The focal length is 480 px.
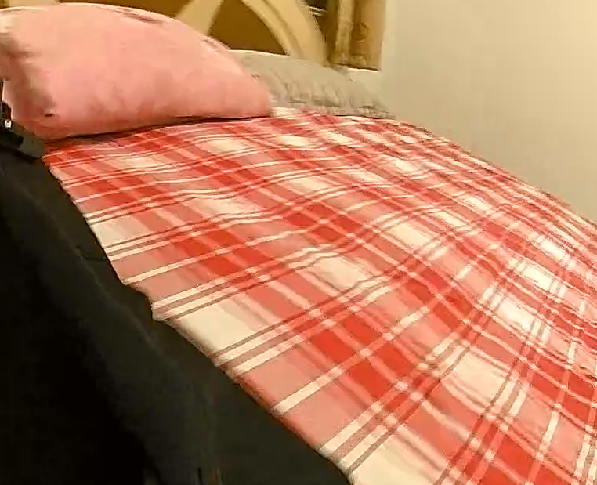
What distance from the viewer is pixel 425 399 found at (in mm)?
325

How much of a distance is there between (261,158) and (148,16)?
0.46 m

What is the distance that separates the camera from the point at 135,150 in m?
0.67

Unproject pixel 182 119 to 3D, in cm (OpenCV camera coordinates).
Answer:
(-19.8, -23.0, 84.9)

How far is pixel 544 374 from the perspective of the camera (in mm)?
398

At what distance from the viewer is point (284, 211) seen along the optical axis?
56.3 centimetres

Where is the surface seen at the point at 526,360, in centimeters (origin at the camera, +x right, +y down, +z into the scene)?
(21.9, 9.5, 41.1)

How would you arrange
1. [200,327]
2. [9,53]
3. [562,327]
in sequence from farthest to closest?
1. [9,53]
2. [562,327]
3. [200,327]

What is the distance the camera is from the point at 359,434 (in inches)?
11.02

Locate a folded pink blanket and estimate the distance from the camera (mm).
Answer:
(124, 69), 764 mm

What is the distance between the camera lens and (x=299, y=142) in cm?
87.7

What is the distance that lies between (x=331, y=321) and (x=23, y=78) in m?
0.60

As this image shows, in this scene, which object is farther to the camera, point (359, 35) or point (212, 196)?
point (359, 35)

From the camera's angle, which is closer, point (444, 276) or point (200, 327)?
point (200, 327)

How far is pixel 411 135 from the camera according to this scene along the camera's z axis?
1.28 meters

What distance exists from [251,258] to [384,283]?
0.432 ft

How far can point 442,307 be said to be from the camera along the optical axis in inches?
18.07

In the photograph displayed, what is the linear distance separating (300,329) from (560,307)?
37.7cm
